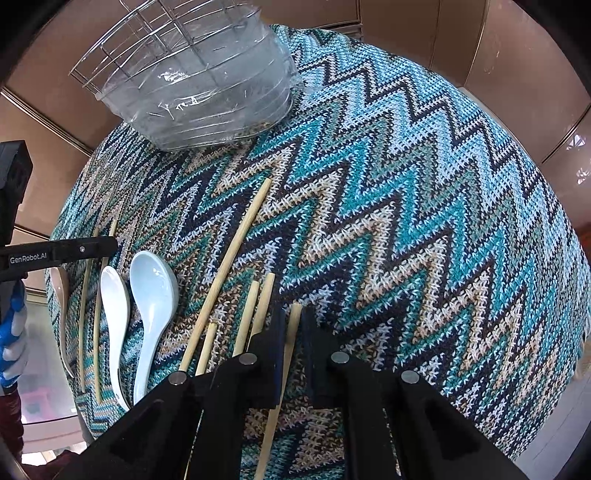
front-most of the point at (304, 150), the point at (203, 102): point at (203, 102)
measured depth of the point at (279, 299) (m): 0.126
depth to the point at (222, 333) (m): 0.128
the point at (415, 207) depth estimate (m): 0.122
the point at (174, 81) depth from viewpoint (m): 0.089
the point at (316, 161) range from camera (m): 0.141
